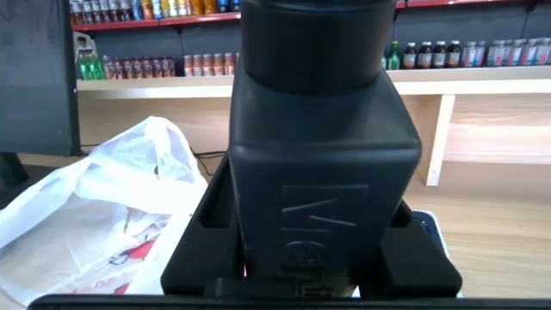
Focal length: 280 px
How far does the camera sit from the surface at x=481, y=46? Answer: The depth is 159.5 cm.
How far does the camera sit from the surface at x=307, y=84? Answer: The depth is 5.8 cm.
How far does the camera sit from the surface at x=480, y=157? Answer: The depth is 52.5 cm.
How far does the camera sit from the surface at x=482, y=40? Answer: The depth is 175.1 cm.
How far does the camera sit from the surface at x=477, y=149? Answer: The depth is 51.8 cm.
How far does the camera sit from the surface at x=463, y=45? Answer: The depth is 177.8 cm.
